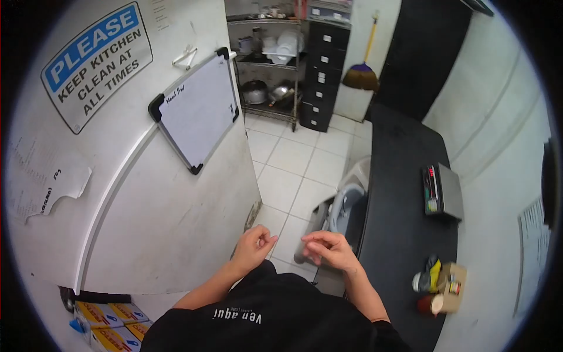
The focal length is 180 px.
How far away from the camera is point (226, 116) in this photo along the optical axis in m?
0.597

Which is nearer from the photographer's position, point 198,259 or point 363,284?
point 363,284

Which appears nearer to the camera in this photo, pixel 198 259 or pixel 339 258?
pixel 339 258

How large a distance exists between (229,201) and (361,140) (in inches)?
72.25

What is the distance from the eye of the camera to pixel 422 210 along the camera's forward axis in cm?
76.5

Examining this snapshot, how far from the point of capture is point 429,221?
0.716 meters

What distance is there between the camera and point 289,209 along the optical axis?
64.46 inches

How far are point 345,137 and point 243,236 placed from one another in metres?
2.009

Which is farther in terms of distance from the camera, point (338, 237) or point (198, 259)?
point (198, 259)

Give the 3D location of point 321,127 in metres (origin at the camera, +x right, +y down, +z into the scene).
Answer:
(0.489, -0.674, 2.049)

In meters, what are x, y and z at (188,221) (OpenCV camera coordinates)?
(-0.354, 0.144, 0.613)

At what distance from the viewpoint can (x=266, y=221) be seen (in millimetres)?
1587

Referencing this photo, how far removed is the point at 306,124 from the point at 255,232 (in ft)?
6.313

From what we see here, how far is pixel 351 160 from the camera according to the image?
1912 mm

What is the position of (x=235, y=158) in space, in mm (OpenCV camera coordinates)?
(-217, -119, 835)

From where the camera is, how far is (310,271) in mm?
1337

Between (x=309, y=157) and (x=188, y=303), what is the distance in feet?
5.852

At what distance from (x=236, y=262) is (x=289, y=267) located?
109.8 cm

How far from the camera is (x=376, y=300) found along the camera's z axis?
0.317m

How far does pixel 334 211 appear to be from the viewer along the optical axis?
0.841 metres

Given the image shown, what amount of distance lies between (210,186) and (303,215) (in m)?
1.067
